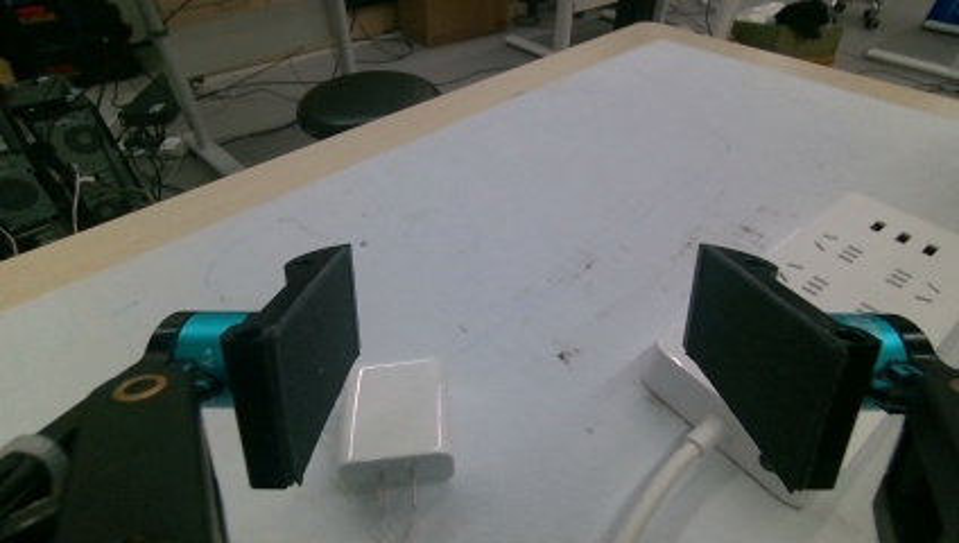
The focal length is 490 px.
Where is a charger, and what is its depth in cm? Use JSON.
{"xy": [399, 419], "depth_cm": 20.8}
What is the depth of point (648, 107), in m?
0.488
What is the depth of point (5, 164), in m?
1.065
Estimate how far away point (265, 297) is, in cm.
29.7
